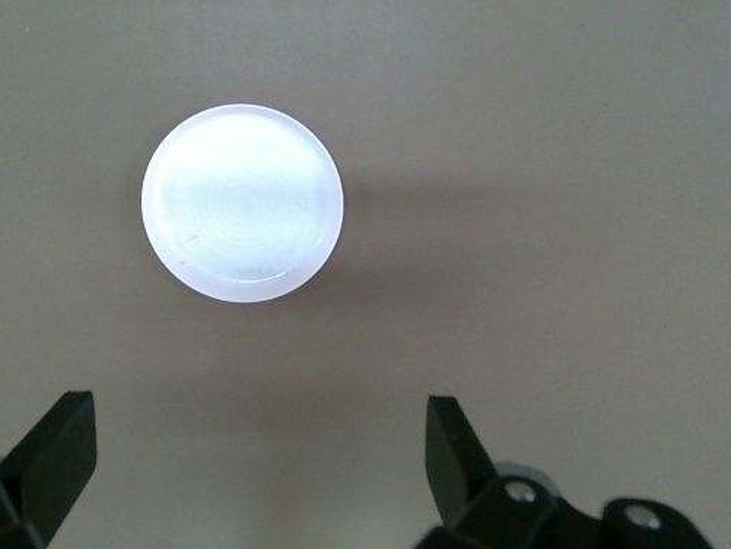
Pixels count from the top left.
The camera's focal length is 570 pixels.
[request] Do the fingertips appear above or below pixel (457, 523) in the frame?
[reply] Above
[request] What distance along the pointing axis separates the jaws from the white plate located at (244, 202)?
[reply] 14.6 inches
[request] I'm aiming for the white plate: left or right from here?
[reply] Left
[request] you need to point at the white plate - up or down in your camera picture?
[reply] Up
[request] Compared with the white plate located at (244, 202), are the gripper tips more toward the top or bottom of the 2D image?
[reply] Bottom
